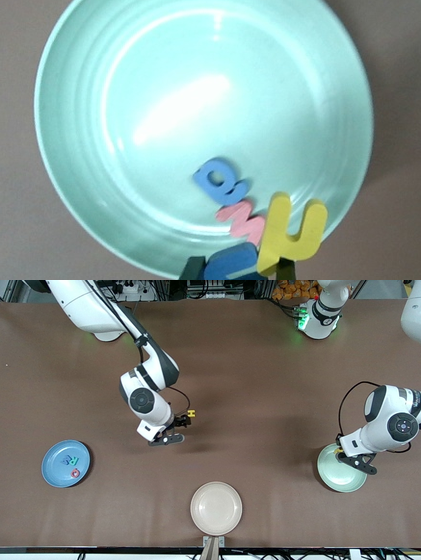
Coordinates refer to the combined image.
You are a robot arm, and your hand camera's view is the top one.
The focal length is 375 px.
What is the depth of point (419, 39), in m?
0.22
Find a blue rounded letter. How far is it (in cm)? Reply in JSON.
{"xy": [214, 176], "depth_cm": 24.4}
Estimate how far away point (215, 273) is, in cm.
14.9
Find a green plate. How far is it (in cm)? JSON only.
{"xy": [164, 88], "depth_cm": 23.4}
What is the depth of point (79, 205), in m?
0.24
